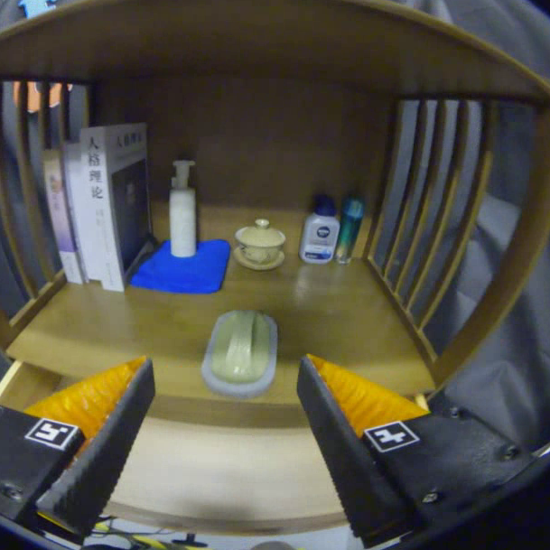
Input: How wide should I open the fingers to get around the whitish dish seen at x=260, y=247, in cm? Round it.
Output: 7
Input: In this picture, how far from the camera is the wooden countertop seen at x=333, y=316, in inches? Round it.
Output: 15
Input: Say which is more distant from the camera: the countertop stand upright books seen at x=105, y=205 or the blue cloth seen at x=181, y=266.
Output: blue cloth
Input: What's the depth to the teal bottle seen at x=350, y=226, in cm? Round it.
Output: 50
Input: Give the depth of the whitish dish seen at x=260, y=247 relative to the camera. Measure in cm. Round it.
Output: 47
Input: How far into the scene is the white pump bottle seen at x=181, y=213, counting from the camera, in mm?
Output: 480
